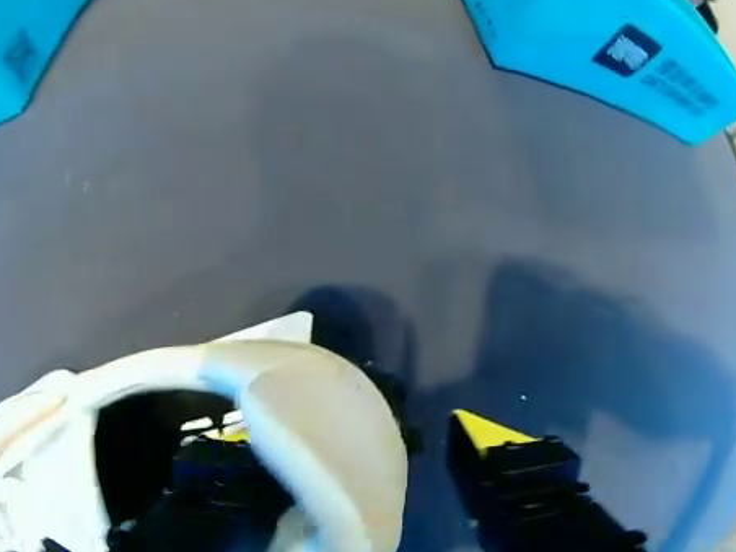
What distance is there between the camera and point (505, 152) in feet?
0.683

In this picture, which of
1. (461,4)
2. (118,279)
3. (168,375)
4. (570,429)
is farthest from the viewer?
(461,4)

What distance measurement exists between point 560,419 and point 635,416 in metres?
0.090

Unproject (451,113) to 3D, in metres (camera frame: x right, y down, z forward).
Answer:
(0.055, -0.109, 0.207)

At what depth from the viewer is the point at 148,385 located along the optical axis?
6.9cm

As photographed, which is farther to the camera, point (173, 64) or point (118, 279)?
point (173, 64)

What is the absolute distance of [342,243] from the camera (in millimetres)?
177

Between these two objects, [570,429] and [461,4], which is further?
[461,4]

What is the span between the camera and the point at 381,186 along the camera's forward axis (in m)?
0.187

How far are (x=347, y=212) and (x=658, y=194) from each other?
30.7 centimetres

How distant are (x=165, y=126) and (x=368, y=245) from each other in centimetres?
14.9

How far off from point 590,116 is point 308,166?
256mm

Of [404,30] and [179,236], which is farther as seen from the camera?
[404,30]

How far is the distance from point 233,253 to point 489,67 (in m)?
0.233

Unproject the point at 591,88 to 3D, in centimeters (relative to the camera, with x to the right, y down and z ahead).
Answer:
(20.6, -17.7, 23.4)

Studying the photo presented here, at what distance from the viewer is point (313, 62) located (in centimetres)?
19.7

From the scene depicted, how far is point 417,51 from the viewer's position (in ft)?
0.705

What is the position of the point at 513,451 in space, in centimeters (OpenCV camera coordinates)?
(4.1, 4.9, 8.1)

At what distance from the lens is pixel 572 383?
186mm

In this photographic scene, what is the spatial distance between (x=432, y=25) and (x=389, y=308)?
0.235 metres

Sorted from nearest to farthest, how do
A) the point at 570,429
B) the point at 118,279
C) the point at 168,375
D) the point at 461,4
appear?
the point at 168,375
the point at 118,279
the point at 570,429
the point at 461,4

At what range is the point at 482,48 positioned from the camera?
0.754ft

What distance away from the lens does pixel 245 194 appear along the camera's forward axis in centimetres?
17.3
